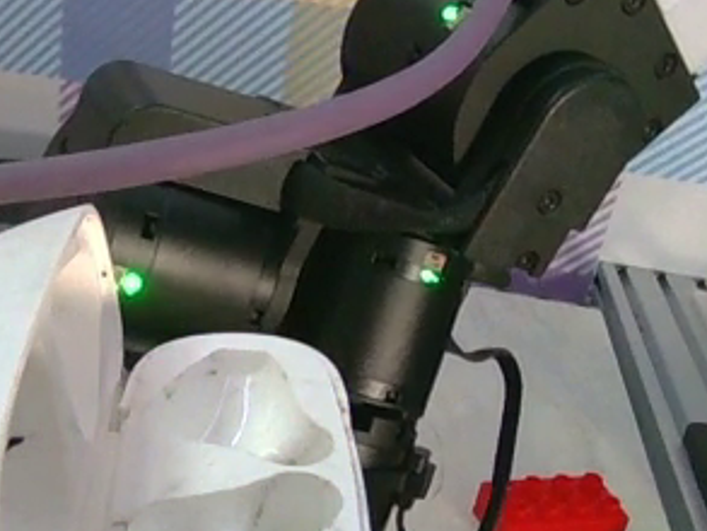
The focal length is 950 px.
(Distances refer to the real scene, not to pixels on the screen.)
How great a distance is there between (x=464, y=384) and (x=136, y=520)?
520mm

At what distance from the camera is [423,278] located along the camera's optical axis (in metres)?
0.257

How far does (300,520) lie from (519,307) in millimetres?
621

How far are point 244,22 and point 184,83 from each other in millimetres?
490

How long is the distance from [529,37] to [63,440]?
18.0 centimetres

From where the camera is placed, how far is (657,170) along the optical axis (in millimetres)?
735

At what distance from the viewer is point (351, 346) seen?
0.838ft

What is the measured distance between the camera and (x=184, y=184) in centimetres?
22.2

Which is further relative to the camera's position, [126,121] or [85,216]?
[126,121]

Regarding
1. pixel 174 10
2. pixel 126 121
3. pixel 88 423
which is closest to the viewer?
pixel 88 423

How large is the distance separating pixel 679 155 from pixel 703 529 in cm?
31.9

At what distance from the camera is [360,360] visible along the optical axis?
25.6cm

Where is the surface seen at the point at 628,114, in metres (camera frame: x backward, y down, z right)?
(-0.232, -0.035, 0.064)

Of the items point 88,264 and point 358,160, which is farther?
point 358,160

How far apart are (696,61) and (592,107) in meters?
0.045

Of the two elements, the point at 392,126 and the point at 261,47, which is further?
the point at 261,47

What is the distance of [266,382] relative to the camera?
8.5 centimetres

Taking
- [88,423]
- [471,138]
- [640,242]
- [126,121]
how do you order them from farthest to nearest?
1. [640,242]
2. [471,138]
3. [126,121]
4. [88,423]

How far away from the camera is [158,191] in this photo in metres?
0.220

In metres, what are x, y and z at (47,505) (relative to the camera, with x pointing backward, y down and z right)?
(-0.065, 0.017, -0.022)

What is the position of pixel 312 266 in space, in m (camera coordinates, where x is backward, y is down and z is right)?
(-0.260, 0.000, -0.012)

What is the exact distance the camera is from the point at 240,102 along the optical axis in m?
0.239

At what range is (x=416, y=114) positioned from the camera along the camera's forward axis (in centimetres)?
23.7
